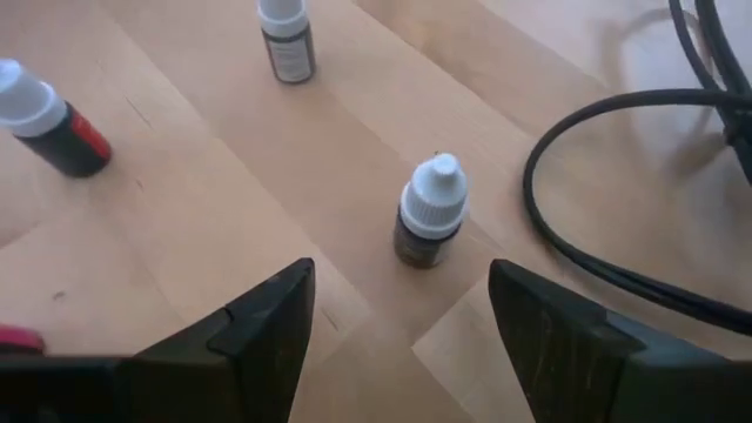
(1) Suppose a robot labels objects in order along a horizontal pass, and the cap at (290, 21) gets an earlier label than the small bottle at (435, 193). Did it start at the right or left?
Solution: left
(2) Suppose a sound pulse were emitted from the camera. Which would it hit sooner, the small bottle at (435, 193) or the cap at (290, 21)?
Solution: the small bottle
(3) If the photo is flipped horizontally, on which side of the small bottle at (435, 193) would the cap at (290, 21) appear: left or right?
Solution: right
(4) Towing the small bottle at (435, 193) and the cap at (290, 21) away from the lens together, is the cap at (290, 21) the trailing one?
Solution: no
